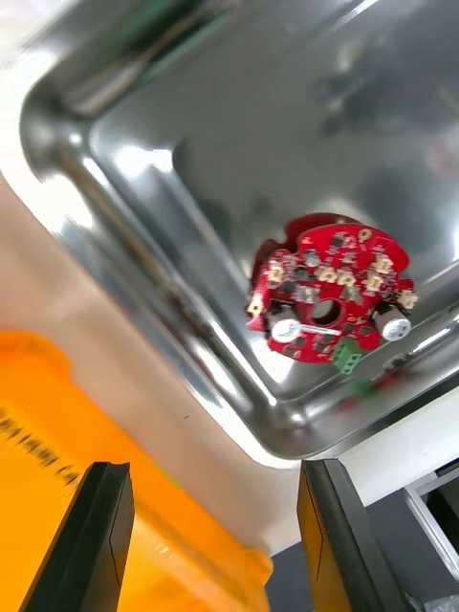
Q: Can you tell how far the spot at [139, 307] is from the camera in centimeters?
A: roughly 18.3 cm
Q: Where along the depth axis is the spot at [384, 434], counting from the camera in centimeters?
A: roughly 27.6 cm
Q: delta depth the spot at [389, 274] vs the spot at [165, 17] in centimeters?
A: roughly 5.0 cm
